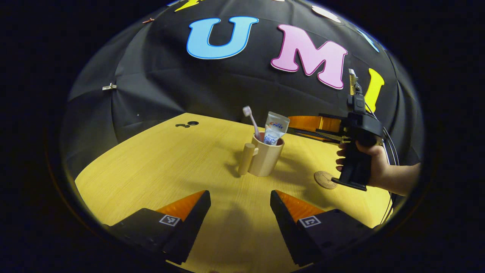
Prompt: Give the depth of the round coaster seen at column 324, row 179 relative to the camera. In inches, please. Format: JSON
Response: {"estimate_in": 11.1}

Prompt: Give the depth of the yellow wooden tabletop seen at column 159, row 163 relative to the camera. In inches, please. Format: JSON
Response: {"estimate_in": 10.0}

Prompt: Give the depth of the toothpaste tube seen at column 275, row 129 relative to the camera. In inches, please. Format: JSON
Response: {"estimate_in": 9.5}

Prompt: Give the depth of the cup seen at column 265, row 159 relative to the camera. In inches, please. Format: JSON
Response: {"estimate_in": 10.2}

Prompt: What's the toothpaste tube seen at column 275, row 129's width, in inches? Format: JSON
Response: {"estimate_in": 1.8}

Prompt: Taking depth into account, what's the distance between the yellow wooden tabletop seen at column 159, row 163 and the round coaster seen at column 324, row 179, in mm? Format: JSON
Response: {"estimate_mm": 467}

